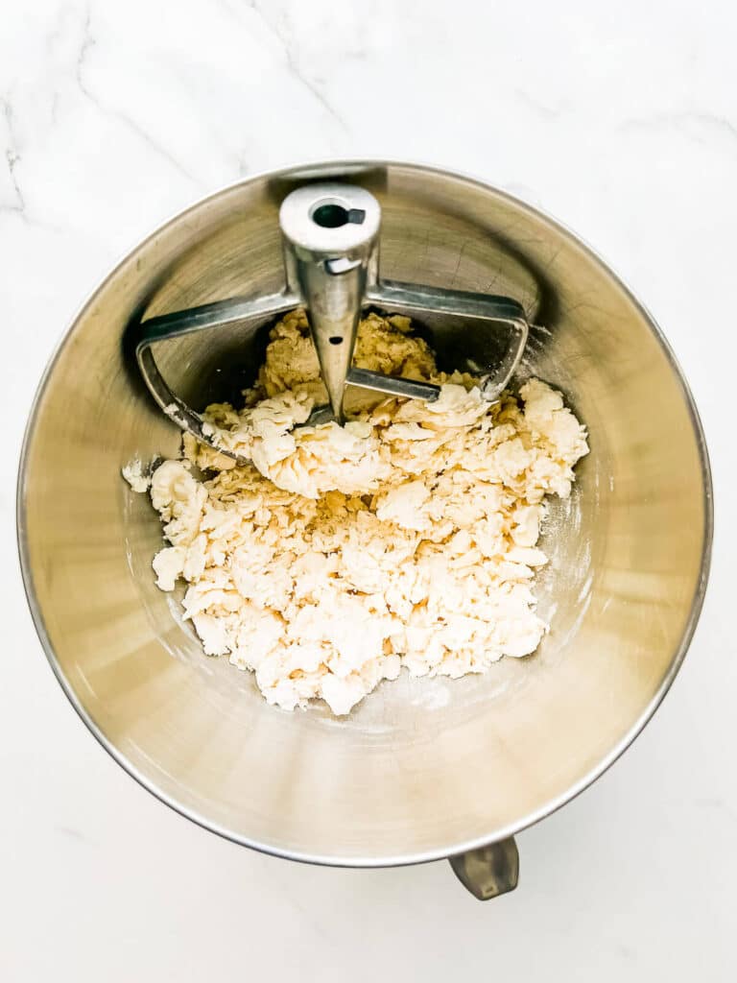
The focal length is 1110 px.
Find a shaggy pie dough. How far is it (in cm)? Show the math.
Position in the image: (366, 523)
Edges: (157, 582), (585, 452)
Span in the image = √((585 − 157)² + (582 − 452)²) = 447 px
Actual span ≈ 16.6 cm
Distance from the camera = focal length × actual span ÷ span in the image = 1110 × 16.6 ÷ 447 = 41.2 cm
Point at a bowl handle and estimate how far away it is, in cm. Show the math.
Position in the image: (488, 869)
Edges: (458, 877), (519, 860)
Span in the image = √((519 − 458)² + (877 − 860)²) = 63 px
Actual span ≈ 2.1 cm
Distance from the camera = focal length × actual span ÷ span in the image = 1110 × 2.1 ÷ 63 = 37.0 cm
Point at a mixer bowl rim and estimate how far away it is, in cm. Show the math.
Position in the image: (453, 846)
Edges: (267, 172), (463, 851)
Span in the image = √((463 − 267)² + (851 − 172)²) = 707 px
Actual span ≈ 22.0 cm
Distance from the camera = focal length × actual span ÷ span in the image = 1110 × 22.0 ÷ 707 = 34.5 cm
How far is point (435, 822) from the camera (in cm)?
37.5
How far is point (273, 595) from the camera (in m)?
0.412
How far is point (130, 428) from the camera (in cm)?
38.7
